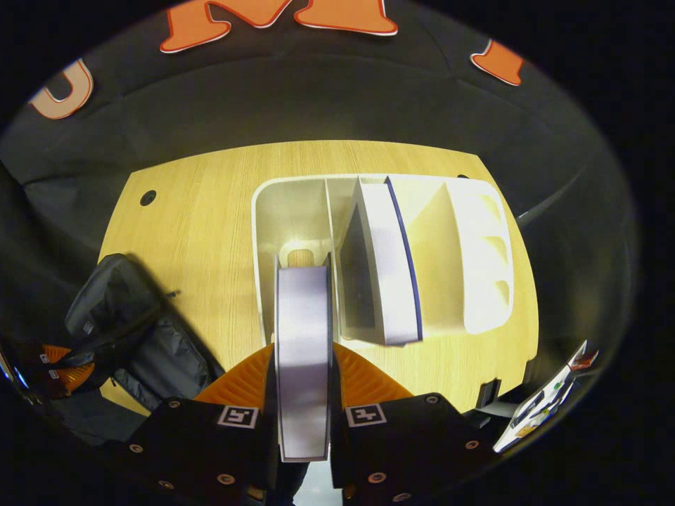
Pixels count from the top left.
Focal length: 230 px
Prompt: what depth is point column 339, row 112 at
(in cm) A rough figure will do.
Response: 39cm

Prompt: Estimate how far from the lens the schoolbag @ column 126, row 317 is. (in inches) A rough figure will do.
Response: 10in

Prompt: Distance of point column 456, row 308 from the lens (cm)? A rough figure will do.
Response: 26cm

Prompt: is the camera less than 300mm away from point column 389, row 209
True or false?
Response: True

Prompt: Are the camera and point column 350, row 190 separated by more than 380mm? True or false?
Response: False

